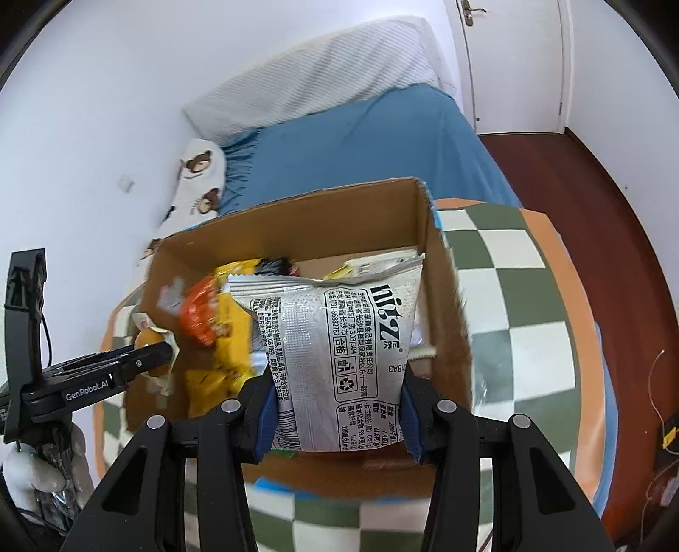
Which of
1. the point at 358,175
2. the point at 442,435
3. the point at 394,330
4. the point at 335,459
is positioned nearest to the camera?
the point at 442,435

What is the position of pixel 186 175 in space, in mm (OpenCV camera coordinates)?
(-798, -594, 1121)

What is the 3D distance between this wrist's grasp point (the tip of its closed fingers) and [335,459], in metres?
0.153

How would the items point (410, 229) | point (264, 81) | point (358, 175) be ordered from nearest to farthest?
point (410, 229) < point (358, 175) < point (264, 81)

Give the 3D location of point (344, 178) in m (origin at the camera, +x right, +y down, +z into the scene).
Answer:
(0.022, -0.394, 0.893)

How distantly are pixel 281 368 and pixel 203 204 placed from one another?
4.028ft

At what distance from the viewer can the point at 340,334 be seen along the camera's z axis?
9.9cm

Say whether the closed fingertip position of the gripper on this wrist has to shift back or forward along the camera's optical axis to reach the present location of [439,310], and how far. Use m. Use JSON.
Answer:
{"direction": "forward", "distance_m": 0.078}

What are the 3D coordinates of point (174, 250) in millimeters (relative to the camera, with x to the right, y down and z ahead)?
(-218, -50, 298)

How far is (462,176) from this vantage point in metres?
0.694

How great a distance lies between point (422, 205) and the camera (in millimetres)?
215

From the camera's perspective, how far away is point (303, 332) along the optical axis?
0.329 ft

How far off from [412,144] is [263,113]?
955 millimetres

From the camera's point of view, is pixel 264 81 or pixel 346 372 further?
pixel 264 81

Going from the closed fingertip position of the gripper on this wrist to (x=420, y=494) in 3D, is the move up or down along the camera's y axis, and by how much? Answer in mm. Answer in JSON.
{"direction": "down", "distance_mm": 83}

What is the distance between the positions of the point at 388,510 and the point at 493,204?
0.419m

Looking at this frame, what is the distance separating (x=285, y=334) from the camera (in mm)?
101

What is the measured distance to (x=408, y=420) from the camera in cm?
8.6

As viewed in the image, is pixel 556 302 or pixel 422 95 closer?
pixel 556 302

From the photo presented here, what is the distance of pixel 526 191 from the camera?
1089 millimetres

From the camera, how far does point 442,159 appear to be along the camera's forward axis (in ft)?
2.461

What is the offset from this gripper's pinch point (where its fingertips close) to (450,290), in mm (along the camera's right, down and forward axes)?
(78, -35, 45)

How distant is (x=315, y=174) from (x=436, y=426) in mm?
1028

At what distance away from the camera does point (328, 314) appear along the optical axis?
3.94 inches

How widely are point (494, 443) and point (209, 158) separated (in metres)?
1.507

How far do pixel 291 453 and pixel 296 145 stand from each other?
1231mm

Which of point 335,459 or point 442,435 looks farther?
point 335,459
